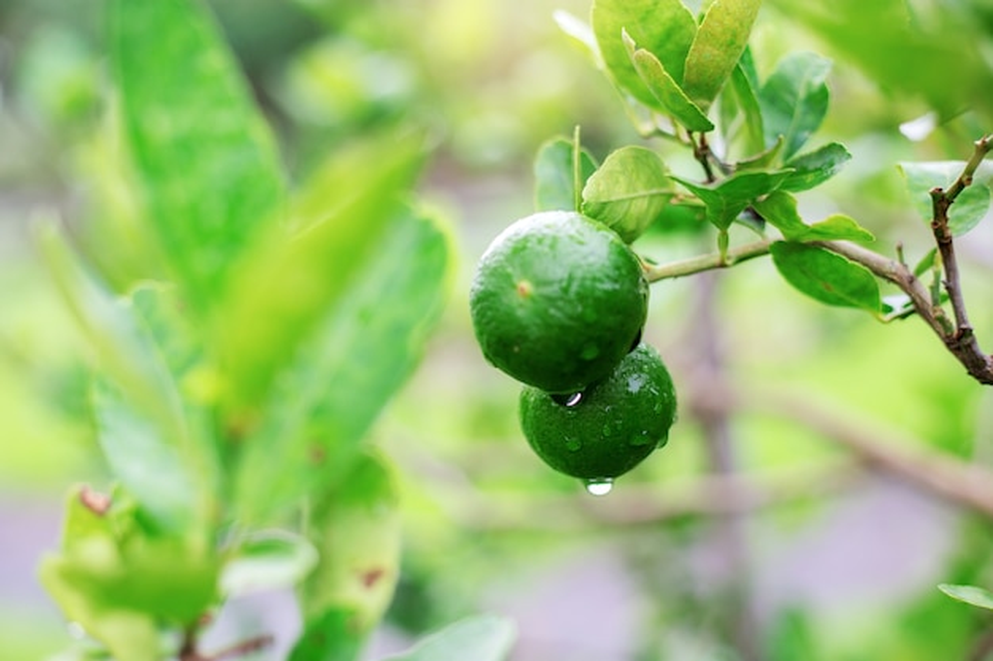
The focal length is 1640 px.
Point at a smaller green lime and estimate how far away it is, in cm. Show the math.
Location: (603, 419)
Edge pixels: (533, 449), (674, 389)
Apparent size = √((674 - 533)² + (449 - 389)²) = 153 px
Actual size ≈ 3.7 cm
Depth = focal length × actual size / apparent size = 1640 × 3.7 / 153 = 39.7 cm
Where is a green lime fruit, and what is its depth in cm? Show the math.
Location: (557, 301)
Edge pixels: (524, 382), (592, 221)
Apparent size = √((592 - 524)² + (382 - 221)²) = 175 px
Actual size ≈ 4.0 cm
Depth = focal length × actual size / apparent size = 1640 × 4.0 / 175 = 37.5 cm
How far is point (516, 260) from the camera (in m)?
0.38
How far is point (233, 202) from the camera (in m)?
0.44
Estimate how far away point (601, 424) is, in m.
0.39
